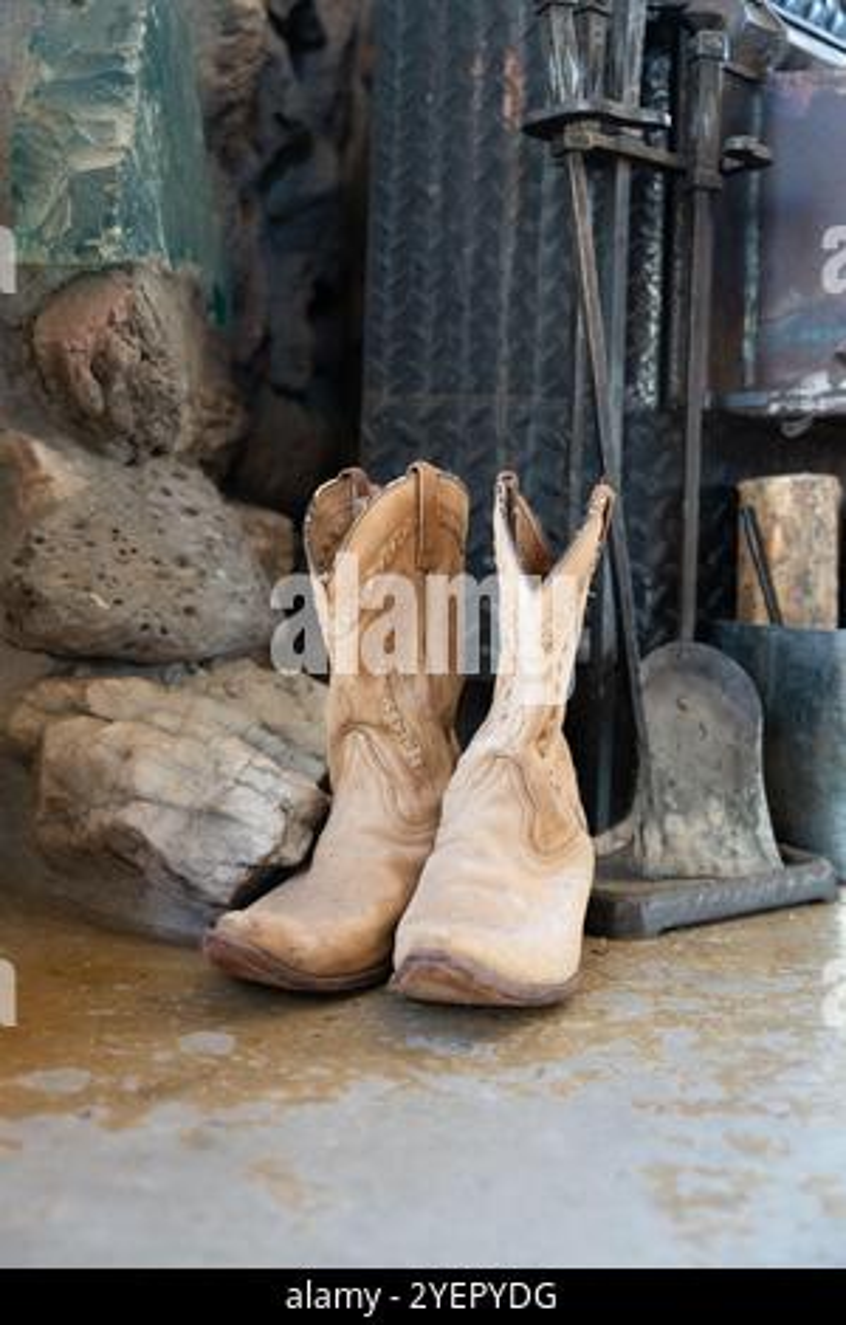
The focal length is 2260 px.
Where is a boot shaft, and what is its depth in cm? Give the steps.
Location: (390, 607)
Edge pixels: (362, 472), (410, 768)
Size in pixels = sqrt((410 - 362)^2 + (768 - 472)^2) = 300 px
Real size: about 19.0 cm
Depth = focal length * real size / size in pixels = 2260 * 19.0 / 300 = 143.1 cm
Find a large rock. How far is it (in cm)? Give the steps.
Location: (139, 367)
Edge pixels: (54, 294), (229, 449)
Size in pixels = sqrt((229 - 54)^2 + (449 - 294)^2) = 234 px
Real size: about 16.1 cm
Depth = focal length * real size / size in pixels = 2260 * 16.1 / 234 = 155.5 cm
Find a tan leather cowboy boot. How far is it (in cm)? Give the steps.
Location: (514, 796)
Edge pixels: (480, 999), (599, 486)
Size in pixels = sqrt((599 - 480)^2 + (999 - 486)^2) = 527 px
Real size: about 31.2 cm
Depth = focal length * real size / size in pixels = 2260 * 31.2 / 527 = 133.8 cm
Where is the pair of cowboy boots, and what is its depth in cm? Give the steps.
Location: (410, 785)
Edge pixels: (415, 993), (461, 486)
Size in pixels = sqrt((461 - 415)^2 + (993 - 486)^2) = 509 px
Real size: about 30.7 cm
Depth = focal length * real size / size in pixels = 2260 * 30.7 / 509 = 136.3 cm
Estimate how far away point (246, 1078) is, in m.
1.192
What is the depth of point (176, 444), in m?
1.601
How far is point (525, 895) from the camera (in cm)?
130.7
